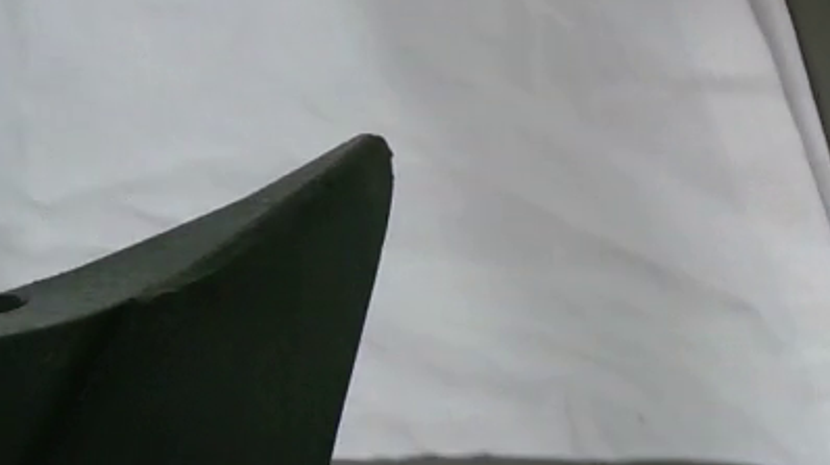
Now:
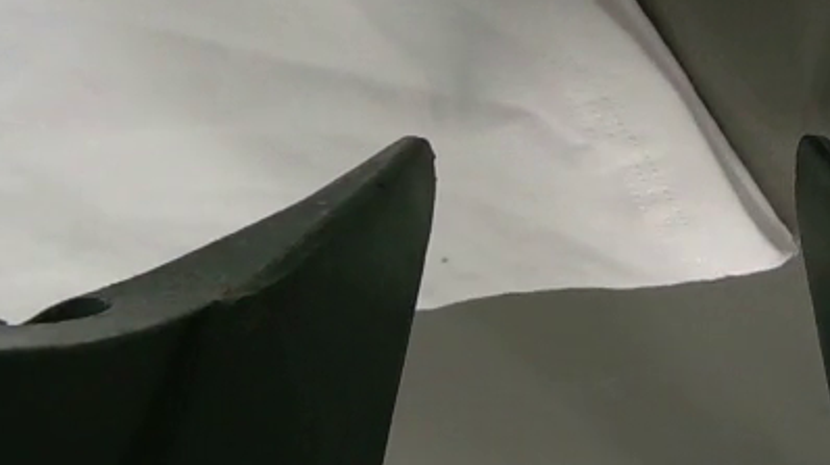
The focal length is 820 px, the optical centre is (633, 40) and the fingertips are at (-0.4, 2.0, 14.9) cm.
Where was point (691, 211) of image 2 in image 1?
out of view
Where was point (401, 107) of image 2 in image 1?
[667, 286]
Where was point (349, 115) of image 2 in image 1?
[628, 285]
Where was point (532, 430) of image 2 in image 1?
out of view
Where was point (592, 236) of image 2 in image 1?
[769, 418]
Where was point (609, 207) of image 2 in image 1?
[791, 395]
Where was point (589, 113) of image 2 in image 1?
[797, 317]
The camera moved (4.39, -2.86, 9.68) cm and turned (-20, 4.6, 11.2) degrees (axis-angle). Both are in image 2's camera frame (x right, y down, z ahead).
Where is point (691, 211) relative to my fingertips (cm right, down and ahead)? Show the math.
Same point in image 1: out of view, so can't triangulate
Depth ≈ 17.7 cm
Right of the camera = (x - centre x) · depth / focal length = (691 - 633) · 17.7 / 820 = 1.3 cm
Down from the camera = (y - centre y) · depth / focal length = (211 - 40) · 17.7 / 820 = 3.7 cm
Offset = (right, down, depth) - fingertips = (1.3, 3.7, 17.7) - (-0.4, 2.0, 14.9) = (1.7, 1.7, 2.8) cm
Between the fingers? no
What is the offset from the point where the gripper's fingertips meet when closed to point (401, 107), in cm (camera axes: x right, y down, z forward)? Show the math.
Same point in image 1: (667, 286)
Lens distortion: small
Corrected for the turn = (667, 286) rotated by (20, -4.6, -11.2) degrees = (619, -10)
Shift in x = 619 - 401 = 218 px
Pixels from centre = 619 - 633 = -14 px
Depth = (focal length · move right - pixels from centre · move ahead) / shift = (820 · 4.39 - (-14) · 9.68) / 218 = (3599.8 - (-135.52)) / 218 = 3735.32 / 218 = 17.1 cm
Right of the camera = (x - centre x) · depth / focal length = (401 - 633) · 17.1 / 820 = -4.8 cm
Down from the camera = (y - centre y) · depth / focal length = (107 - 40) · 17.1 / 820 = 1.4 cm
Offset = (right, down, depth) - fingertips = (-4.8, 1.4, 17.1) - (-0.4, 2.0, 14.9) = (-4.4, -0.6, 2.2) cm
Between the fingers? no
